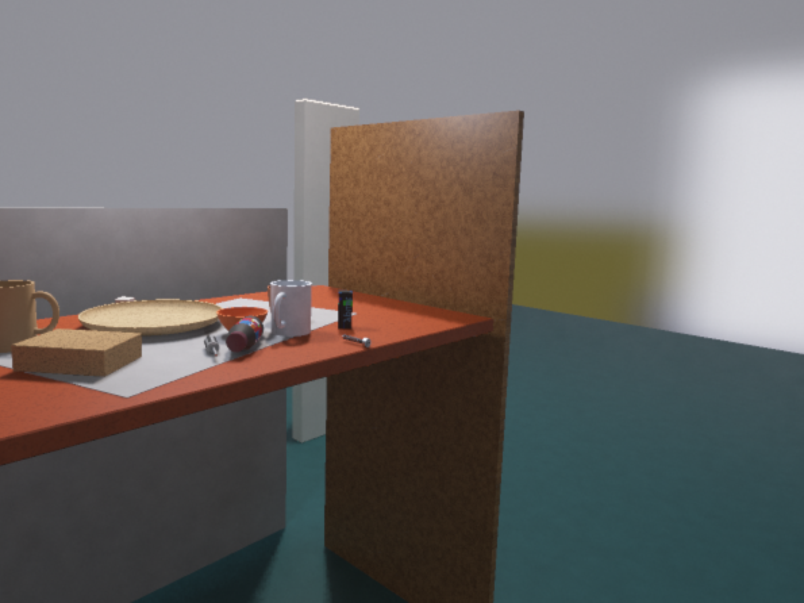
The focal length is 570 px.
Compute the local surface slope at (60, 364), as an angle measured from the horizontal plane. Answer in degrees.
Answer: 90 deg
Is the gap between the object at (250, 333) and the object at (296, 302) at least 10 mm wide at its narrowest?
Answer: yes
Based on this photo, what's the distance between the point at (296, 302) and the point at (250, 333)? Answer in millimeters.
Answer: 129 mm
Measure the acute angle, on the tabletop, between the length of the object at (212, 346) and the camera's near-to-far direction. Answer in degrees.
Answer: 25 deg
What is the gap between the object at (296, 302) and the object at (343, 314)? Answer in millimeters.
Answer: 53 mm
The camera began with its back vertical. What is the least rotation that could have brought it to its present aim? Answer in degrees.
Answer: 10 deg
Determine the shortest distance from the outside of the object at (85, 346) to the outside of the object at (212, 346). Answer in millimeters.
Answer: 91 mm
